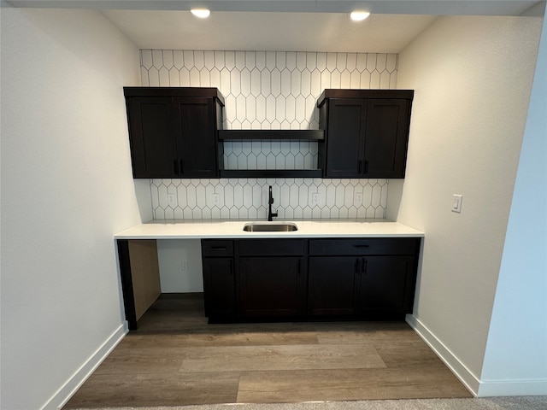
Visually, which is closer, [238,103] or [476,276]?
[476,276]

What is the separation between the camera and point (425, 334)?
6.27 ft

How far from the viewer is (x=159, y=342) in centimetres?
190

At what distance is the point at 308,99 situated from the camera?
2387 mm

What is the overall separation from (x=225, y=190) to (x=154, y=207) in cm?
80

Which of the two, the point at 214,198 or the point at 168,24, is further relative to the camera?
the point at 214,198

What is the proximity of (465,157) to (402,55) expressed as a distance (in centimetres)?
141

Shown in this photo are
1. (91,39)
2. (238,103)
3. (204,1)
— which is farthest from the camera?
(238,103)

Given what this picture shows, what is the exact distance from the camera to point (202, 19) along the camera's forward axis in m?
1.78

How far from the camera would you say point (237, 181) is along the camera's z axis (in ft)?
8.25

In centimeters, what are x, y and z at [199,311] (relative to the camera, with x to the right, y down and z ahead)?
(-75, 108, 230)

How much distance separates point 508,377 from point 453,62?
6.91 feet

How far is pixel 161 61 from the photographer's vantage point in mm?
2281

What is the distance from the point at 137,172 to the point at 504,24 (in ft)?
9.15

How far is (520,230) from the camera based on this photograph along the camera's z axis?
4.08ft

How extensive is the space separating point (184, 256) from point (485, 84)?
115 inches

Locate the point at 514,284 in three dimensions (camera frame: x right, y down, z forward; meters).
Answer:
(1.39, 0.46, 1.31)

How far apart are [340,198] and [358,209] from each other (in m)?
0.25

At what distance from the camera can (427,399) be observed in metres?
1.41

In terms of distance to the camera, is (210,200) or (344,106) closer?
(344,106)

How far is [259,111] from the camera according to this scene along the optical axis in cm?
239

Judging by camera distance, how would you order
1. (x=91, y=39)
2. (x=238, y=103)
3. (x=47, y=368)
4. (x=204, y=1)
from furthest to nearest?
(x=238, y=103), (x=91, y=39), (x=47, y=368), (x=204, y=1)

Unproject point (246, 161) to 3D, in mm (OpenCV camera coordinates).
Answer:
(-292, -469, 2463)
